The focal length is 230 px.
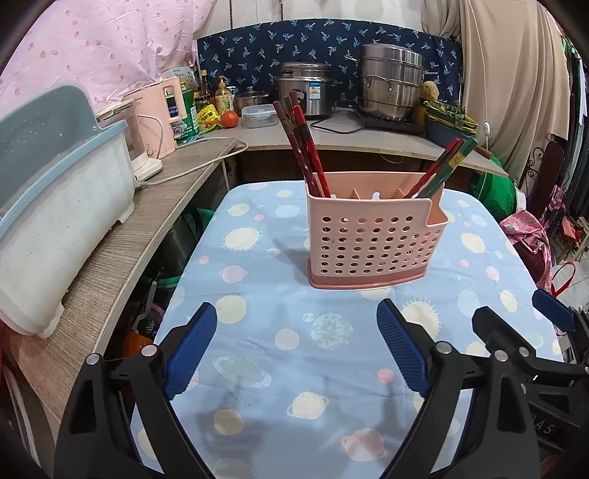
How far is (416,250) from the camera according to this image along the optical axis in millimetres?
270

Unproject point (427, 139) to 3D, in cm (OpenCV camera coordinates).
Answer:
(55.2, -41.7, 76.3)

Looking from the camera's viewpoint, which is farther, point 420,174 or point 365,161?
point 365,161

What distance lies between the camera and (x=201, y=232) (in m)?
0.704

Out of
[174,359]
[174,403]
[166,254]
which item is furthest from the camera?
[166,254]

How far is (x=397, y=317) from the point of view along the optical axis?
8.6 cm

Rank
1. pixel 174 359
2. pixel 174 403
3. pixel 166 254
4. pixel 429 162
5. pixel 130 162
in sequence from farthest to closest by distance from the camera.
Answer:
pixel 429 162
pixel 166 254
pixel 130 162
pixel 174 403
pixel 174 359

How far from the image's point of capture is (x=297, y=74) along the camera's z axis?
2.451ft

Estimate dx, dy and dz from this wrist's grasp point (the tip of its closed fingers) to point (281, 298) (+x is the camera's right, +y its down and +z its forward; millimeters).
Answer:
(-19, 47, 173)

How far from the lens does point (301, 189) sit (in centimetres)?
51.5

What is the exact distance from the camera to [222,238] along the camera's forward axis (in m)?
0.402

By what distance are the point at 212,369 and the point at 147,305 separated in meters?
0.379

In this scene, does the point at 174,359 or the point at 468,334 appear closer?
the point at 174,359

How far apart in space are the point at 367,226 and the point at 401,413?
0.722 feet

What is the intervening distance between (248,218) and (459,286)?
405mm

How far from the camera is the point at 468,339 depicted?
0.726ft

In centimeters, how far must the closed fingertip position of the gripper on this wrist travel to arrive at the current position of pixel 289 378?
15.4

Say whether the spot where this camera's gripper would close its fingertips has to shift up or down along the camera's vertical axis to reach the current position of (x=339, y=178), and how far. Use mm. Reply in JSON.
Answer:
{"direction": "up", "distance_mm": 109}

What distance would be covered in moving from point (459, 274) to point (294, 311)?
0.278 metres

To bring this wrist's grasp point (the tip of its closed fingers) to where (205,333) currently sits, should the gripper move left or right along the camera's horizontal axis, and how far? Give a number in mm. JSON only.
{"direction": "left", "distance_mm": 41}

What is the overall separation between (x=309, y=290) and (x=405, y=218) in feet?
0.532

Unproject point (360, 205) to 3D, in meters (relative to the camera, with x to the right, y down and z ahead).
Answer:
(0.065, -0.034, 0.218)

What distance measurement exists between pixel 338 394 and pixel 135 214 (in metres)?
0.455

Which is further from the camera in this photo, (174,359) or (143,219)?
(143,219)

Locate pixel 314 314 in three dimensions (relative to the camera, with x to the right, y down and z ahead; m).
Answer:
(0.026, 0.099, 0.284)

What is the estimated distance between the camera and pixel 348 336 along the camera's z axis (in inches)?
10.11

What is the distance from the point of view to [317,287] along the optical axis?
313 millimetres
